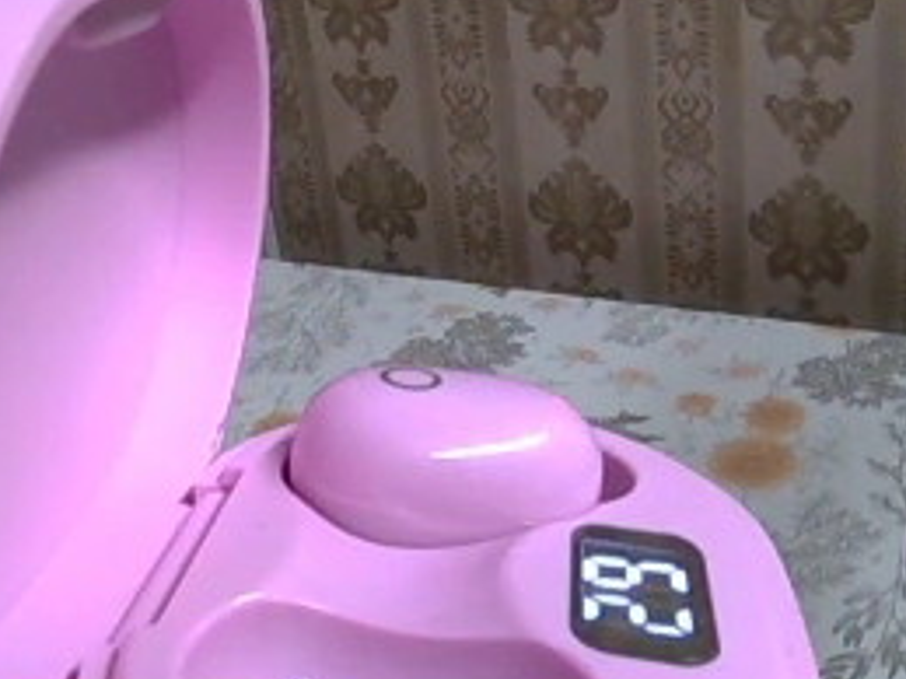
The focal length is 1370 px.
Q: To crop away whatever lies beyond the pink earbud seen at (407, 456), on the side opposite the display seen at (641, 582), which edge of the image would you trim, left or right?
A: Left.
Q: To move the view from the display over to the pink earbud seen at (407, 456), should the frame pan left or right?
A: Left.
